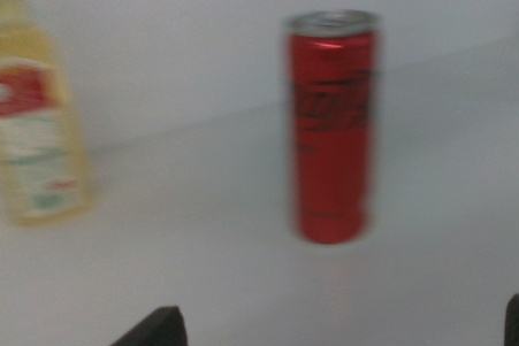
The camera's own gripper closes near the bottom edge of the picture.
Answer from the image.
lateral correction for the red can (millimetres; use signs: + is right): -4
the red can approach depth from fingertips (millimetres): 206
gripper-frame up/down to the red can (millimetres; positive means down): -9
